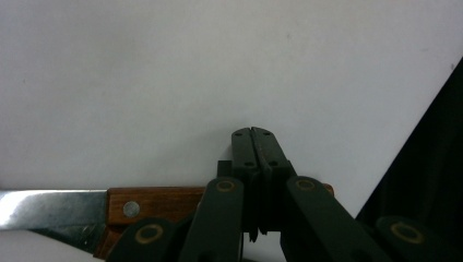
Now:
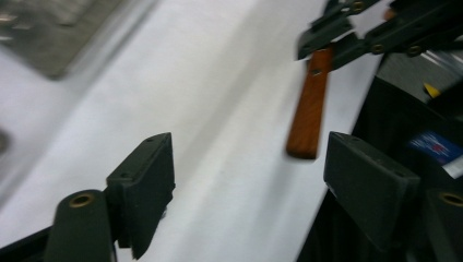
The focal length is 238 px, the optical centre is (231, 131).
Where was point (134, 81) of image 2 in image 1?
out of view
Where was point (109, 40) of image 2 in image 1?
out of view
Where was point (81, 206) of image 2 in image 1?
on the gripper
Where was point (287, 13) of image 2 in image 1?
out of view
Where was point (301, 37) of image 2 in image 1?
moved
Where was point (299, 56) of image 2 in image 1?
moved
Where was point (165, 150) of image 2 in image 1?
on the gripper
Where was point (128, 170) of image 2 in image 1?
on the gripper
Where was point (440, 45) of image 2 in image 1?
moved
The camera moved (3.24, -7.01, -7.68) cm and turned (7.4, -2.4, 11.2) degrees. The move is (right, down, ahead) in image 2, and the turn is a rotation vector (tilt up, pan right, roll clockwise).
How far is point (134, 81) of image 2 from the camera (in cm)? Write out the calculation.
Match in image 1: out of view, so can't triangulate
Depth ≈ 20.5 cm
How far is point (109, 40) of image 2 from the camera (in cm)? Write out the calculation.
Match in image 1: out of view, so can't triangulate
Depth ≈ 20.9 cm
